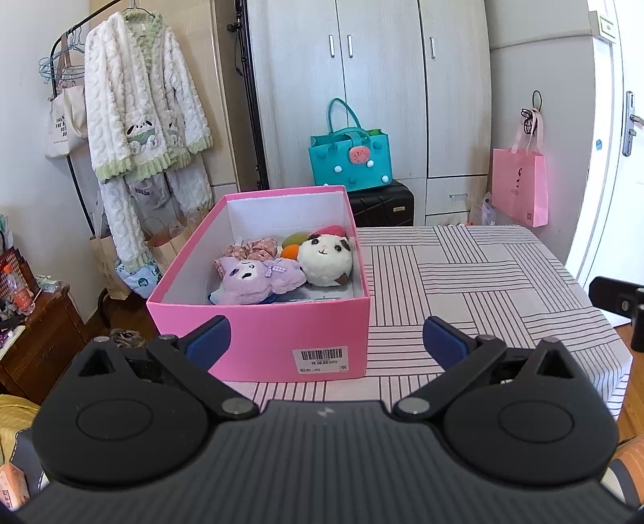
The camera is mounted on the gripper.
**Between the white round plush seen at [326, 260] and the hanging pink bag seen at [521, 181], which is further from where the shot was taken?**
The hanging pink bag, it's more distant.

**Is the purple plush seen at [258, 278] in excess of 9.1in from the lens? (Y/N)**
Y

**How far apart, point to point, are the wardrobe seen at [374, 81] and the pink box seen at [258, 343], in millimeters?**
Best guess: 1137mm.

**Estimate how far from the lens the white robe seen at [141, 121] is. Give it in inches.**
I'd estimate 31.1in.

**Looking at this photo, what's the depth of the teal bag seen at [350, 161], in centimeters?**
Approximately 102.9cm.

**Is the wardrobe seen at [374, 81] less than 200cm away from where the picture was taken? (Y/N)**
Y

